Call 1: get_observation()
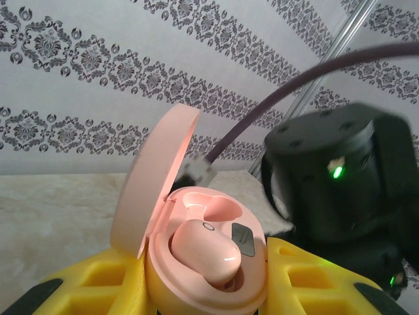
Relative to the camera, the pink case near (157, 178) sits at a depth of 63mm.
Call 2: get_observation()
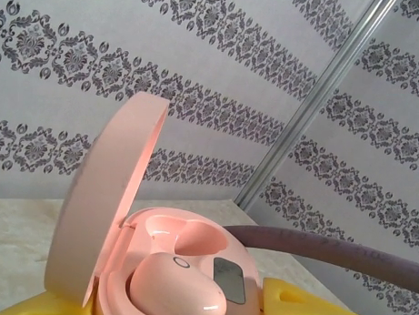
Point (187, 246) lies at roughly 109mm from the camera.
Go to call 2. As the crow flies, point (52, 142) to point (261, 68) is 430mm.
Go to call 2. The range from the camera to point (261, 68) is 721mm.
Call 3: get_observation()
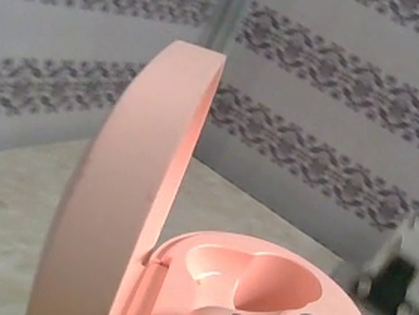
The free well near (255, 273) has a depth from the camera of 111mm.
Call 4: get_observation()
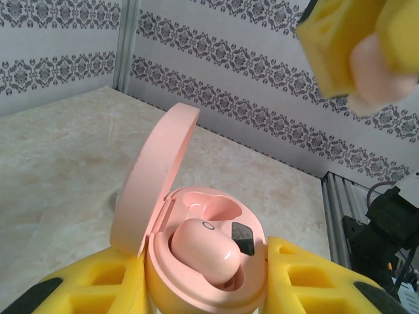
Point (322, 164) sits 771mm from the camera.
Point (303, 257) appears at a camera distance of 75mm.
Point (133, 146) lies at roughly 577mm from the camera.
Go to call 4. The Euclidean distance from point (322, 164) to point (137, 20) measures 705mm.
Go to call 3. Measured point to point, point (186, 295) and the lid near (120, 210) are 32mm apart.
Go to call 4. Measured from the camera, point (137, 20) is 768mm away.
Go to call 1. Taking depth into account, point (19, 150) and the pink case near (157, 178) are 432mm apart.
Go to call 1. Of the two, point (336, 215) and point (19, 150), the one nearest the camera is point (336, 215).
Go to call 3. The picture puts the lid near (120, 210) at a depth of 64mm.
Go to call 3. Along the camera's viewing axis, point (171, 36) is 848mm out.
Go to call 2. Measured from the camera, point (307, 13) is 721mm away.
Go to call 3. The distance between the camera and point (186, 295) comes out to 92mm.
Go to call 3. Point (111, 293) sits 67mm from the camera.
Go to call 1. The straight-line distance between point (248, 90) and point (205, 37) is 230mm.
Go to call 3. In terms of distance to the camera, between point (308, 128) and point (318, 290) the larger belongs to point (308, 128).
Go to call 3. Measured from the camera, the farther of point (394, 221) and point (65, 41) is point (394, 221).
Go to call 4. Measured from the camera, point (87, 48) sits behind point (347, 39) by 605mm.
